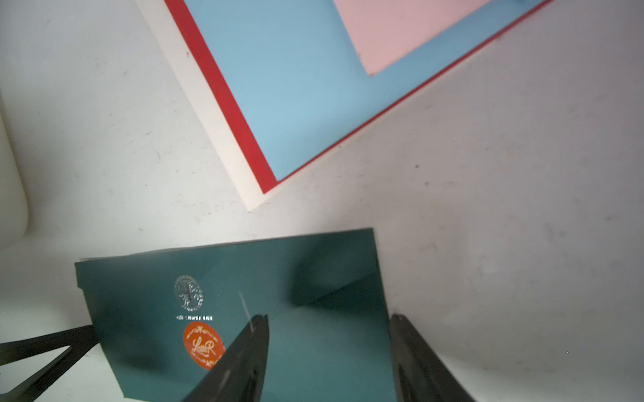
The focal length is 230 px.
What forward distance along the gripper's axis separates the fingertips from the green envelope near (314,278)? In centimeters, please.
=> 1.0 cm more.
